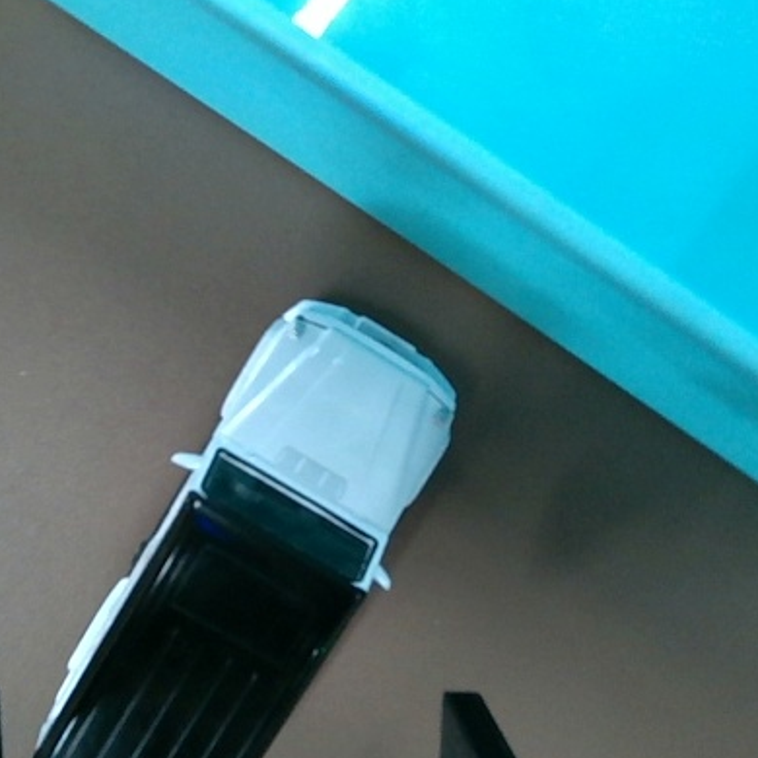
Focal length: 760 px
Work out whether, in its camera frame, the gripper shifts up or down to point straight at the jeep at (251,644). up
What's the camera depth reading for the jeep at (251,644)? ~16 cm
